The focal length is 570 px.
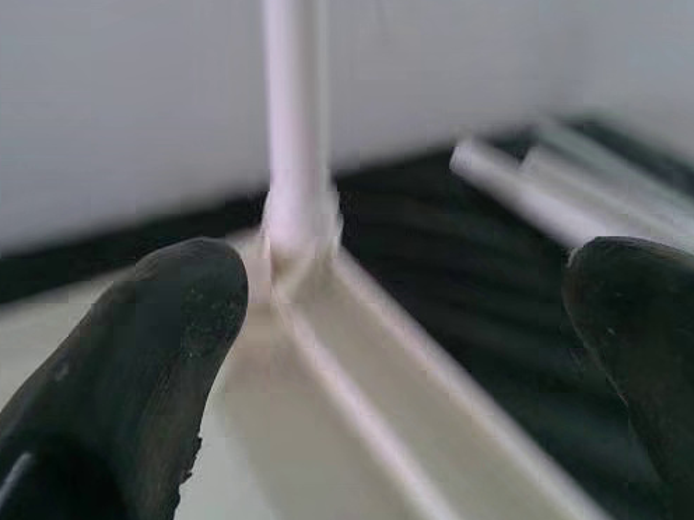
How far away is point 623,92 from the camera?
78.9 cm

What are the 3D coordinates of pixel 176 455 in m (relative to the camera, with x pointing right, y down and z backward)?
(-0.022, 0.026, -0.077)

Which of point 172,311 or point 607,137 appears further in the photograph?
point 607,137

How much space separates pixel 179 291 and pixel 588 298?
64 millimetres

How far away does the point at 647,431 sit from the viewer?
80 millimetres

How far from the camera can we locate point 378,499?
0.946 ft

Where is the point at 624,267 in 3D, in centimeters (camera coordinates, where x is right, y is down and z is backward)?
(4.1, 0.1, -8.3)

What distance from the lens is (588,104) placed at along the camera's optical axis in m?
0.771

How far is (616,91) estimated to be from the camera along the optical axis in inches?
30.82

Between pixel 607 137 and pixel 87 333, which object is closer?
pixel 87 333

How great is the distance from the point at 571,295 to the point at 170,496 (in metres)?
0.070

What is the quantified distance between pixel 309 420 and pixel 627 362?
0.263 metres

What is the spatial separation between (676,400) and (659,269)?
0.057 ft

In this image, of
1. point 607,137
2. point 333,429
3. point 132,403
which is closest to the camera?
point 132,403

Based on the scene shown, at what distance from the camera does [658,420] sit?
77 millimetres

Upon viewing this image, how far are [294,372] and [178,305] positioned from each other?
0.285 meters

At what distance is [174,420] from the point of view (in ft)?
0.243

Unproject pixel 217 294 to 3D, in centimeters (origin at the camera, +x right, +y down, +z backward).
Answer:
(-1.9, 0.5, -8.7)

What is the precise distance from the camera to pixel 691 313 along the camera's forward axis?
0.068 m

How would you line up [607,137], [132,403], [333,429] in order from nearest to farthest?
[132,403] → [333,429] → [607,137]

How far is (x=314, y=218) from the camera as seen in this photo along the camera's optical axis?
32.3 cm

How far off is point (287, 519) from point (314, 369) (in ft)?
0.291
